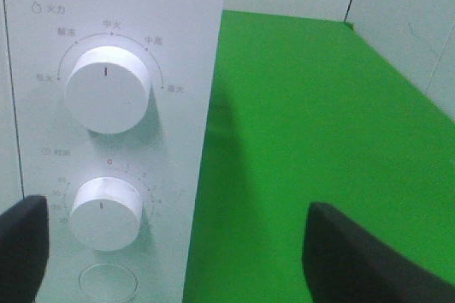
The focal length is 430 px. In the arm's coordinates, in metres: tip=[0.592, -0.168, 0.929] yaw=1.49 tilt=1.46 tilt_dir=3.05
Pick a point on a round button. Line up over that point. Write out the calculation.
Round button: at (107, 282)
Where the gripper would land: below the picture
Gap right in the picture ≈ -0.026 m
Gap up in the picture ≈ 0.089 m
Picture right, in the arm's axes = (cos(yaw), sin(yaw)) = (cos(1.49), sin(1.49)) = (0.081, 0.997)
Picture up, in the arm's axes = (-sin(yaw), cos(yaw)) = (-0.997, 0.081)
Move = gap right × picture right + gap up × picture up = -0.026 × (0.081, 0.997) + 0.089 × (-0.997, 0.081) = (-0.091, -0.019) m
Target = tip + move = (0.592, -0.168) + (-0.091, -0.019) = (0.501, -0.187) m
Length of the move = √((-0.091)² + (-0.019)²) = 0.093 m
Lined up before moving (within 0.02 m)? 0.093 ≥ 0.02, so no
